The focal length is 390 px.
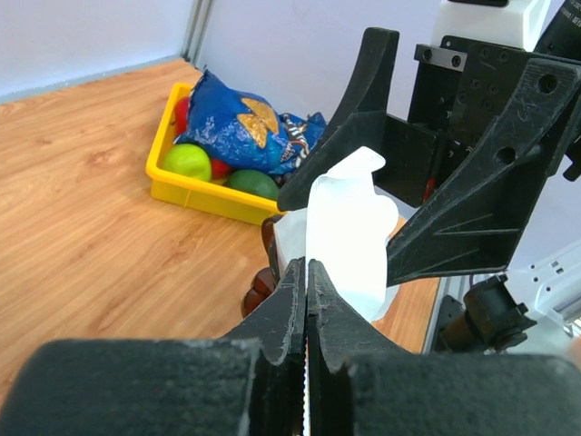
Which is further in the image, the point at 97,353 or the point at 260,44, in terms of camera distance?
the point at 260,44

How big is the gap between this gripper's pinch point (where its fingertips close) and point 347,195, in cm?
3.4

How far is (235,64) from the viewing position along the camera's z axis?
89.9 centimetres

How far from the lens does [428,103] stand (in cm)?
23.5

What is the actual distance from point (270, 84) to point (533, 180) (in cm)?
77.8

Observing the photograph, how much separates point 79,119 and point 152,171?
0.20 m

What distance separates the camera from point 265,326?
3.30 inches

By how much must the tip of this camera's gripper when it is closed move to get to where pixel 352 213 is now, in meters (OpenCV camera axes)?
(0.019, -0.021, 0.010)

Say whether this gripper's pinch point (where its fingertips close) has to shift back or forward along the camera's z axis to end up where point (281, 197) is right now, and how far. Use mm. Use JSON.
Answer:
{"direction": "forward", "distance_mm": 82}

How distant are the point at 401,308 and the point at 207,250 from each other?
12.73 inches

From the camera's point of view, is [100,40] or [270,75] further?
[270,75]

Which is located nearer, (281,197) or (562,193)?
(281,197)

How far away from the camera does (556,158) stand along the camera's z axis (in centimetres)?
16.8

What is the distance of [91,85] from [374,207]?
681mm

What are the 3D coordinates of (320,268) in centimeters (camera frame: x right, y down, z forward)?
(1.0, 1.7, 12.9)

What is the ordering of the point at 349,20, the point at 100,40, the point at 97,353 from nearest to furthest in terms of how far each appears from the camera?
1. the point at 97,353
2. the point at 100,40
3. the point at 349,20

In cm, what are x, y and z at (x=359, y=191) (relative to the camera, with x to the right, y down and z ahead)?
(2.8, -1.1, 15.9)

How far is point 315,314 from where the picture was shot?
0.09 metres

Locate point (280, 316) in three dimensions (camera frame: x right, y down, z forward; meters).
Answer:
(-0.002, 0.022, 0.090)

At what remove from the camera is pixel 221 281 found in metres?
0.53

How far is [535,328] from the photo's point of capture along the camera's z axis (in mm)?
737

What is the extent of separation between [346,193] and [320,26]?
0.72 meters

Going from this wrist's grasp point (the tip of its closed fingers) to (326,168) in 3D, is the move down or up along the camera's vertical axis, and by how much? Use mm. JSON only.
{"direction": "up", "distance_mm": 48}

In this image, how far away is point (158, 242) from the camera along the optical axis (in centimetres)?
52.6

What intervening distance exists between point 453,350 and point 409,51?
0.53 meters

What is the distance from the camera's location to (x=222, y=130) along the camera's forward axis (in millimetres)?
578

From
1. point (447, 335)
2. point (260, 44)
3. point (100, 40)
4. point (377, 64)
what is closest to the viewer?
point (377, 64)
